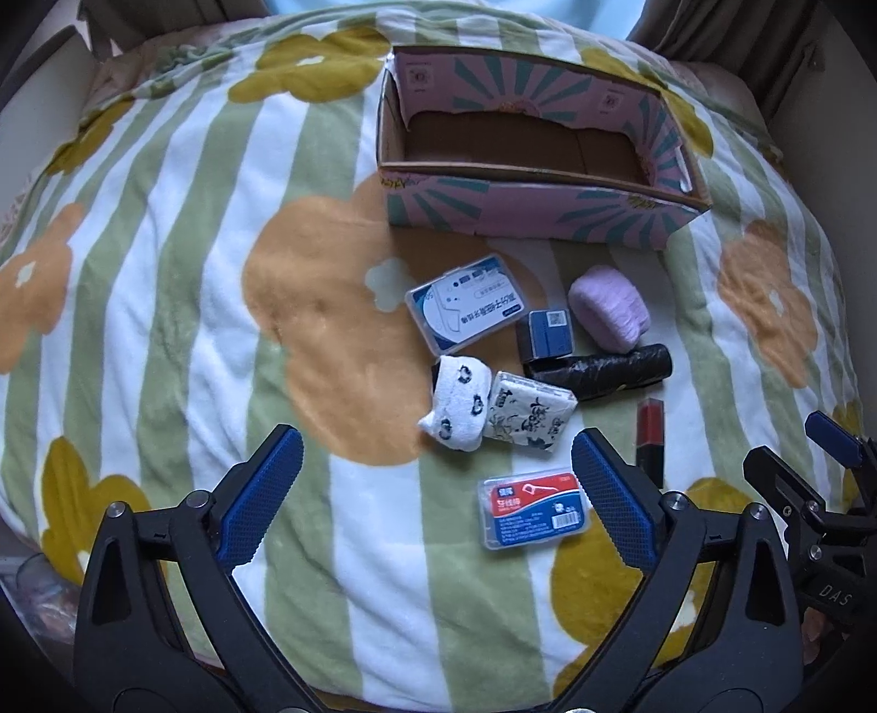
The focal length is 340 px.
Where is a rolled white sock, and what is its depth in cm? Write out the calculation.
Location: (457, 403)
Opposite edges: (445, 446), (473, 357)
Size in the image = √((473 − 445)² + (446 − 357)²) = 93 px
Physical size ≈ 7.0 cm
Distance = focal length × physical size ÷ size in the image = 340 × 7.0 ÷ 93 = 25.6 cm
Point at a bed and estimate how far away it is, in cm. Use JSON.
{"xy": [164, 307], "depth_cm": 28.3}
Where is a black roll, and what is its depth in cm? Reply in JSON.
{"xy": [603, 368], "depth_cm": 26.6}
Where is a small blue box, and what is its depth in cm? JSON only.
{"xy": [545, 335], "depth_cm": 26.4}
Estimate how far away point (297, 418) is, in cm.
26.2
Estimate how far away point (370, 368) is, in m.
0.275
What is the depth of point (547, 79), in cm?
26.1
